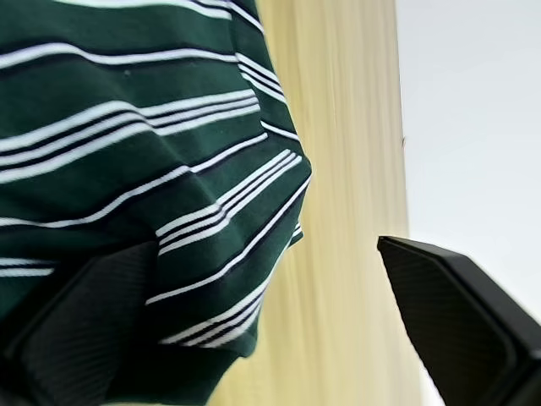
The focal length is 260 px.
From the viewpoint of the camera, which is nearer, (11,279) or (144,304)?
(11,279)

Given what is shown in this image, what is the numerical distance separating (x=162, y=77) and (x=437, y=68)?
63.0 cm

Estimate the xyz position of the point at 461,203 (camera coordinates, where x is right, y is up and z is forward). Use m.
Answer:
(0.385, 0.032, 0.513)

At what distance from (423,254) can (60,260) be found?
96mm

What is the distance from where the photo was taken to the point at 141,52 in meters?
0.08

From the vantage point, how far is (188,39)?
9.1 cm

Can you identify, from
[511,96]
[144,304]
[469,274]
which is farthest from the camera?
[511,96]

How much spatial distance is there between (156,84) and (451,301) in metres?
0.10

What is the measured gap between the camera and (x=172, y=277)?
87mm

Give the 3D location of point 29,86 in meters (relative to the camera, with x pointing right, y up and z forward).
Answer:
(-0.054, 0.030, 0.057)

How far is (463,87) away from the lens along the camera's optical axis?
1.628 feet

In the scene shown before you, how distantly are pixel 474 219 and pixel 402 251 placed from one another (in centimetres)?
55.4

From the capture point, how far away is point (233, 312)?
0.313ft

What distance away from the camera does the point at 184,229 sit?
8.7 cm

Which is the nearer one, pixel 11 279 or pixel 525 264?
pixel 11 279

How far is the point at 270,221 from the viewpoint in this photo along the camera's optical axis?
0.398ft

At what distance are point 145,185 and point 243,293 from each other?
52 mm

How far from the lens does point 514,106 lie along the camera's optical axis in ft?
1.49

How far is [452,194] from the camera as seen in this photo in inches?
20.52

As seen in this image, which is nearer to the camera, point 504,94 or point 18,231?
point 18,231

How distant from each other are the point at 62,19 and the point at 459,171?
62.4 centimetres

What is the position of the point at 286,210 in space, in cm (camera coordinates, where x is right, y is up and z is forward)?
(0.9, 0.5, 13.4)

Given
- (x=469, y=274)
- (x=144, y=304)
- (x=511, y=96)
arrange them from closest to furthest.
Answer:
(x=469, y=274) → (x=144, y=304) → (x=511, y=96)
